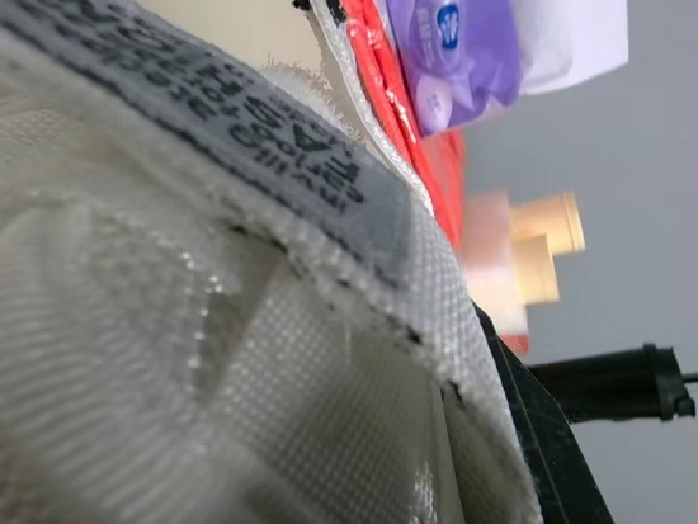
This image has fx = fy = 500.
The camera sees the surface at [421, 75] at a depth of 31.8 centimeters.
The surface at [557, 467] and the surface at [437, 102] are 29.4 centimeters apart.
The depth of the surface at [491, 86] is 33.2 centimeters.
The z-distance from the camera to the surface at [593, 71] is 34.6 centimeters.
Measured in 3D, the distance from the surface at [534, 6] to the surface at [491, 86] is 7.2 centimeters.
The depth at the surface at [534, 6] is 34.6 centimeters.
